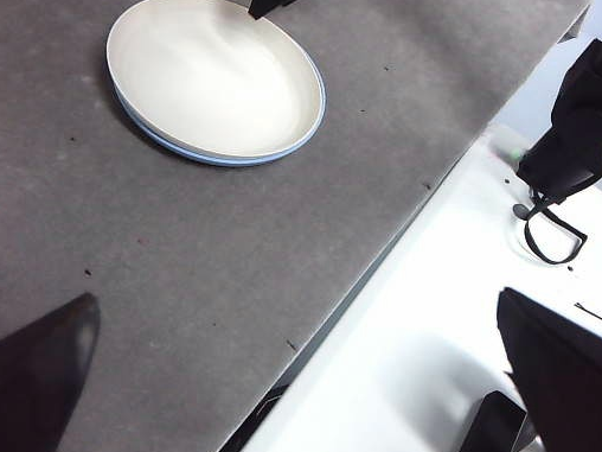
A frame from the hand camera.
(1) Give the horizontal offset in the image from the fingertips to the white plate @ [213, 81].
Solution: Left by 86 mm.
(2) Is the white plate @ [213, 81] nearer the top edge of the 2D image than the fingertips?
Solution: Yes.
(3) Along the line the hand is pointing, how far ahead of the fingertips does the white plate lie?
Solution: 421 mm.
